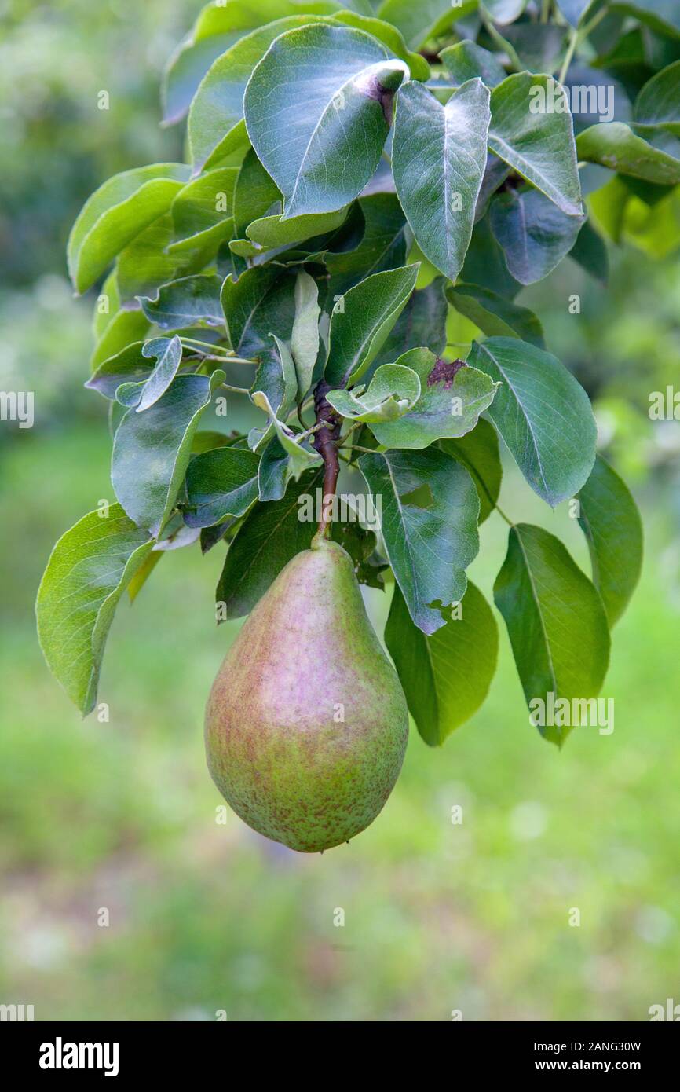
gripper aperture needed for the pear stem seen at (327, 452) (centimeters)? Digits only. 0.6
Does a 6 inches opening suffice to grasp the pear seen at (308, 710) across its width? yes
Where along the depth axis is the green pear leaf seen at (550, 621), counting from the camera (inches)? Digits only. 21.6
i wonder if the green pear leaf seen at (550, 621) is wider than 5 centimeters no
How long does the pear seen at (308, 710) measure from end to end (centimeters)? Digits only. 9.9
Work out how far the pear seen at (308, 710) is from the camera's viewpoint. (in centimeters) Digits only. 46.7
